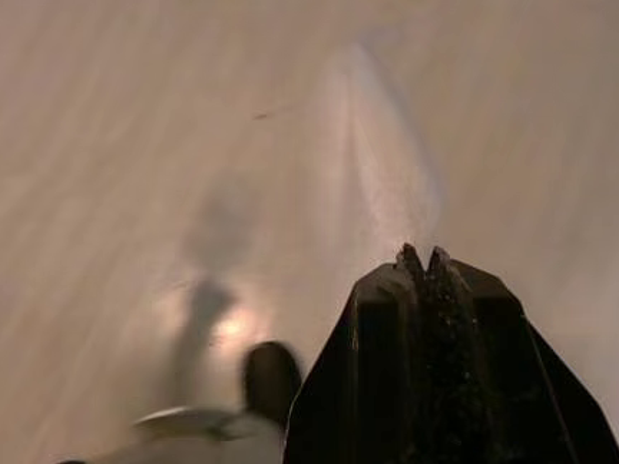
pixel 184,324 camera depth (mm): 666
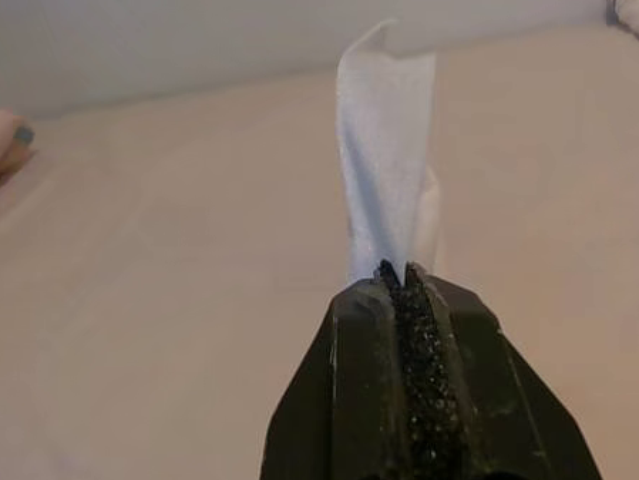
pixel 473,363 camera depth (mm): 69
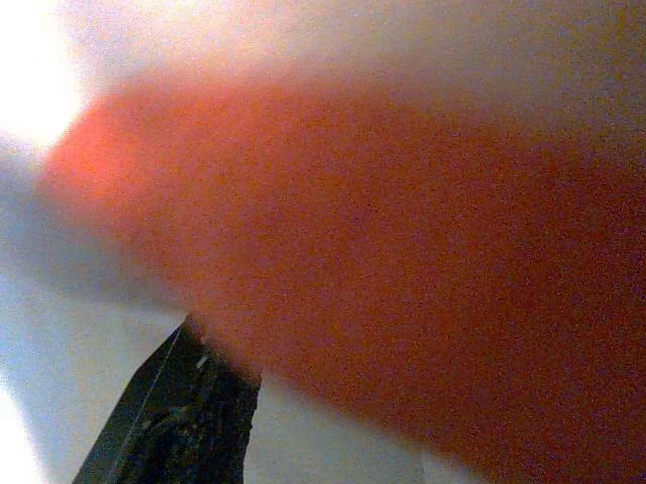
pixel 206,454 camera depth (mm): 66
